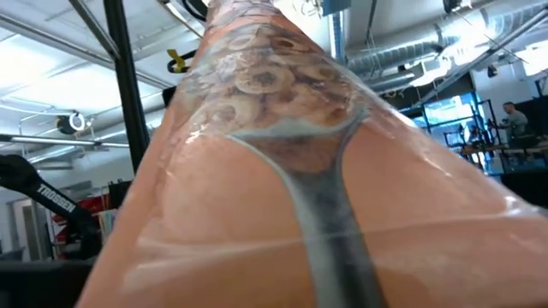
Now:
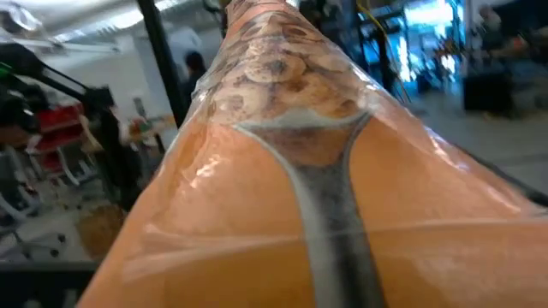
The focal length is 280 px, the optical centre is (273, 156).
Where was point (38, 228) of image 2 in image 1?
out of view
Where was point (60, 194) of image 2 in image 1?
hidden
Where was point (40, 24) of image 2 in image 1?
[89, 126]
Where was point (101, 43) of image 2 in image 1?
hidden
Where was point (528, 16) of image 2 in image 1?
out of view
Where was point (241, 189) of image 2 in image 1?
moved
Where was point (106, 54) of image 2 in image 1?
hidden
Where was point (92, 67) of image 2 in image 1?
[123, 162]
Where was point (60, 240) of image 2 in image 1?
out of view
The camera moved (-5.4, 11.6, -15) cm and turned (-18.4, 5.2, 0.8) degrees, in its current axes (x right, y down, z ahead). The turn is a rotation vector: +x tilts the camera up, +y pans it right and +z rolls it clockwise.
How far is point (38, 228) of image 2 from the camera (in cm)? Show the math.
Match in image 1: out of view, so can't triangulate
Depth ≈ 309.2 cm
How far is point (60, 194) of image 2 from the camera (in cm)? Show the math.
Match in image 1: hidden, so can't triangulate
Depth ≈ 353.2 cm
